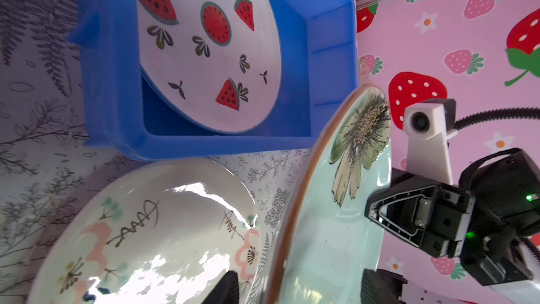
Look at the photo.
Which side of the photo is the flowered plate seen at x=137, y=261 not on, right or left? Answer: right
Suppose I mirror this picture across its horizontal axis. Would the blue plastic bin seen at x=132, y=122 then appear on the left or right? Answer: left
